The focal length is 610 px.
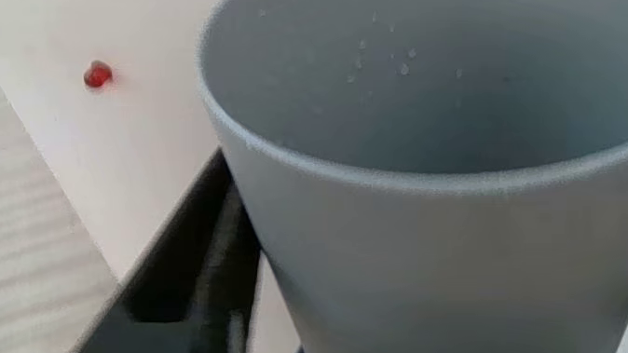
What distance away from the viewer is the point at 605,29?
0.098 meters

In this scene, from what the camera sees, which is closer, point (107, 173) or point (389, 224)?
point (389, 224)

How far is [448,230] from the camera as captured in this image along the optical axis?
0.062m

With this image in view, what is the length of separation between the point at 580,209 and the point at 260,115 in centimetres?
5.8

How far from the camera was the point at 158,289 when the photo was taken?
8.8 cm

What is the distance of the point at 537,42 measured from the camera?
0.112 metres

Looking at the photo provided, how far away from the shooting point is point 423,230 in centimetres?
6.2

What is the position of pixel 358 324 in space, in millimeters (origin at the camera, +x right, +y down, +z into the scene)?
(6, 20, 82)

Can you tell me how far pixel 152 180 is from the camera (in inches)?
7.20

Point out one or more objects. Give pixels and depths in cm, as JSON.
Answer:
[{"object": "grey-blue cup", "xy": [462, 269], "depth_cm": 6.6}]

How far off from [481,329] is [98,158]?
0.142 meters

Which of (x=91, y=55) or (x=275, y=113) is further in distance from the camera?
(x=91, y=55)

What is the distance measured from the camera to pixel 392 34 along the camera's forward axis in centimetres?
11.9

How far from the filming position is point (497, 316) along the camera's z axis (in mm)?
71

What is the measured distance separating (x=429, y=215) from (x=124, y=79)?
0.120 meters

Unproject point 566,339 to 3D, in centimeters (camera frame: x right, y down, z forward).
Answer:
(3.4, 2.2, 7.9)

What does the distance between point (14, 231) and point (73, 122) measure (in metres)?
0.195

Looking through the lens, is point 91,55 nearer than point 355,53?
No
